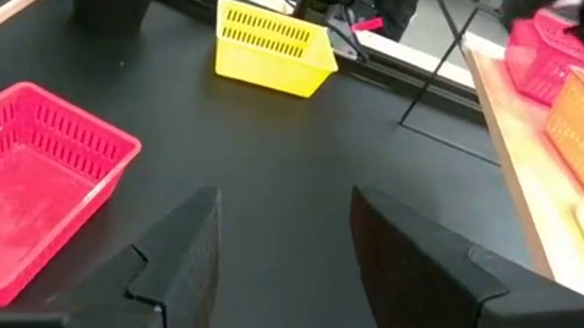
| the surface at (59, 161) camera distance | 37.8 cm |
| Euclidean distance the surface at (334, 35) to the surface at (299, 13) | 7.9 cm |
| the surface at (334, 35) z-depth | 72.8 cm |
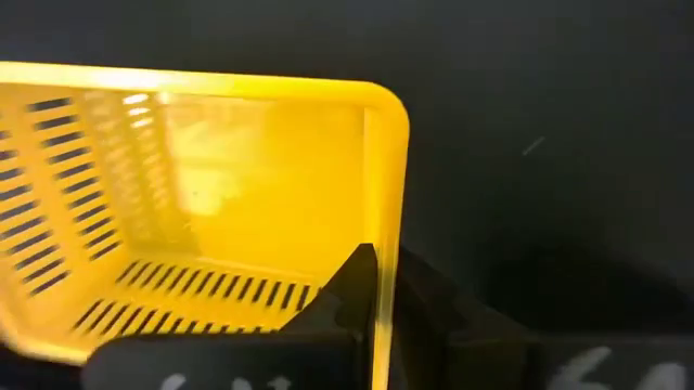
| the surface at (152, 228) camera distance | 17.7 cm |
| Euclidean distance the surface at (624, 233) to the surface at (120, 66) | 25.4 cm |
| the surface at (632, 276) z-depth | 19.6 cm |
